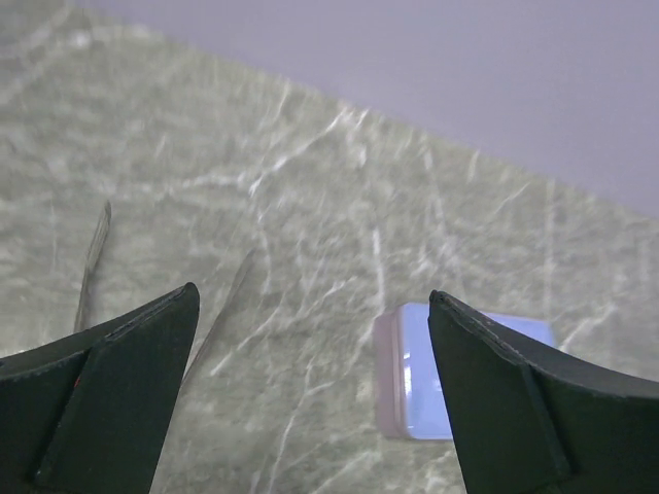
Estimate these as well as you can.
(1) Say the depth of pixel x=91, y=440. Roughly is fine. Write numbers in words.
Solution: Eighty-four millimetres
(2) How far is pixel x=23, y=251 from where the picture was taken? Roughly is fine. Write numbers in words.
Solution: Three hundred five millimetres
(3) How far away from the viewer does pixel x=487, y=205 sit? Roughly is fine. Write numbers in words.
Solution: Five hundred forty-two millimetres
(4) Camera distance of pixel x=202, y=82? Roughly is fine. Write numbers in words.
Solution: Four hundred twenty-six millimetres
